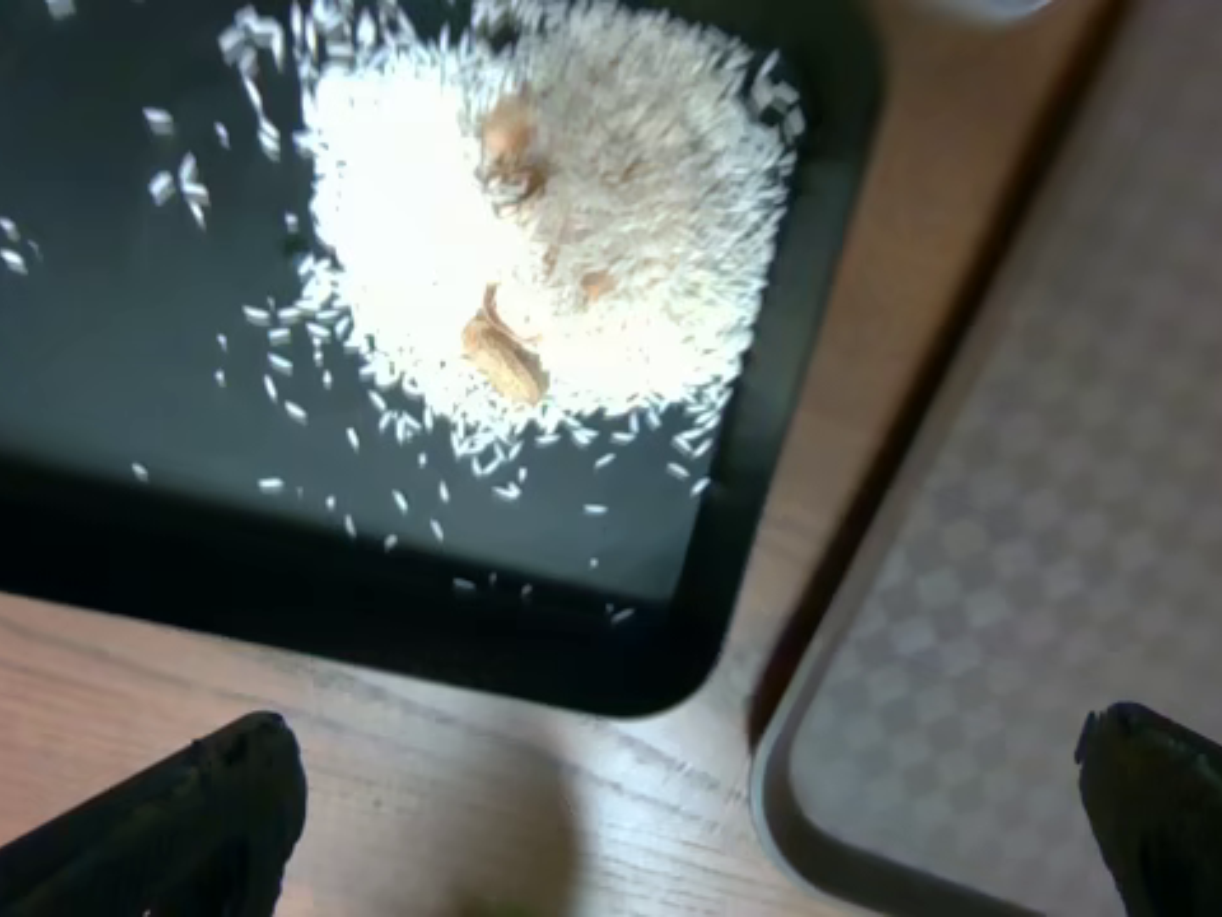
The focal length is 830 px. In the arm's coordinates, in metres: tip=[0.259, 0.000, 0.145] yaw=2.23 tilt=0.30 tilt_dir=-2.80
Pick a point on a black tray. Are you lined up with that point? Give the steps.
Black tray: at (36, 373)
Where the gripper would land: (633, 485)
Offset right in the picture ~ -0.165 m
Offset up in the picture ~ 0.033 m
Picture right, in the arm's axes = (cos(yaw), sin(yaw)) = (cos(2.23), sin(2.23)) = (-0.612, 0.790)
Picture up, in the arm's axes = (-sin(yaw), cos(yaw)) = (-0.790, -0.612)
Move = offset right * picture right + offset up * picture up = -0.165 * (-0.612, 0.790) + 0.033 * (-0.790, -0.612) = (0.075, -0.151) m
Goal = tip + move = (0.259, 0.000) + (0.075, -0.151) = (0.334, -0.151) m
Distance to move = sqrt(0.075**2 + (-0.151)**2) = 0.169 m
Lined up (within 0.02 m)? 0.169 >= 0.02, so no
